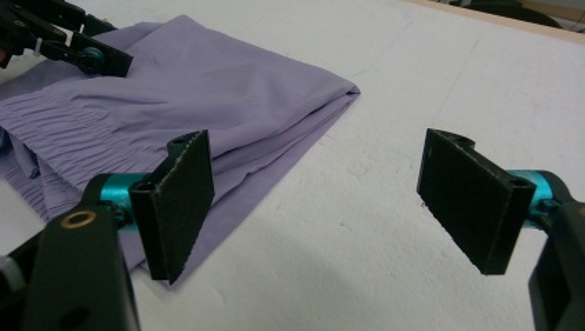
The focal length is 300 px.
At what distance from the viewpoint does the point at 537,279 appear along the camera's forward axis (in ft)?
0.216

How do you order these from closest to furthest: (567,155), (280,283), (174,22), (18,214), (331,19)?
(280,283) < (18,214) < (567,155) < (174,22) < (331,19)

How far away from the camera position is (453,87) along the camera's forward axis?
0.254 metres

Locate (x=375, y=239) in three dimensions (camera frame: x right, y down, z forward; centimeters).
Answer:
(4.5, 4.0, 16.2)

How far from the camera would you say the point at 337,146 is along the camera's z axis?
0.208 meters

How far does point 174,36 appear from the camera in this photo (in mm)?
280

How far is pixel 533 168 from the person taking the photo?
0.194 metres

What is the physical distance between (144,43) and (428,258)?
282 millimetres

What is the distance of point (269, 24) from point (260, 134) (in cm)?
20.1

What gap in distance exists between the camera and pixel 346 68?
0.897 feet

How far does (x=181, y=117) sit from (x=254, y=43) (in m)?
0.146

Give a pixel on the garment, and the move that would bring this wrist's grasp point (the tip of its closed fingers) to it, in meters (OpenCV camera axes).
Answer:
(206, 88), offset (-0.075, -0.066, 0.120)

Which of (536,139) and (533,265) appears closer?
(533,265)

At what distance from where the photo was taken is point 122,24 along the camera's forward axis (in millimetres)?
336

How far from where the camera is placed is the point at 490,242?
0.076 meters

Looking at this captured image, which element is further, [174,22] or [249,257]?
[174,22]

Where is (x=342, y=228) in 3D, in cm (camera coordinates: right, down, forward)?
(2.8, 3.5, 16.6)

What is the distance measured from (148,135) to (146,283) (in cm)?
8.6
